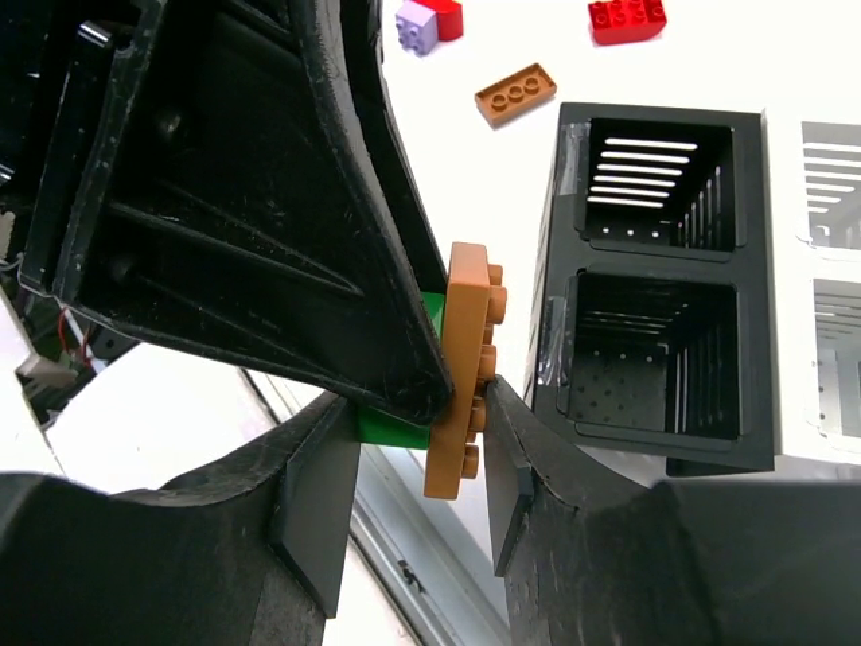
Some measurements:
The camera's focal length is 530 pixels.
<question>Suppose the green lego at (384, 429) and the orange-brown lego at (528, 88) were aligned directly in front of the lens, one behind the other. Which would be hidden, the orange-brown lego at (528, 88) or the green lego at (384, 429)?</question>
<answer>The orange-brown lego.</answer>
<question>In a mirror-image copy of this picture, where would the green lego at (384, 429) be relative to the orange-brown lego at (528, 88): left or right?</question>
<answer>Right.</answer>
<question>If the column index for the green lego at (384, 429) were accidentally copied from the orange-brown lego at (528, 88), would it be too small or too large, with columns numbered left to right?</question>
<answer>Too large.</answer>
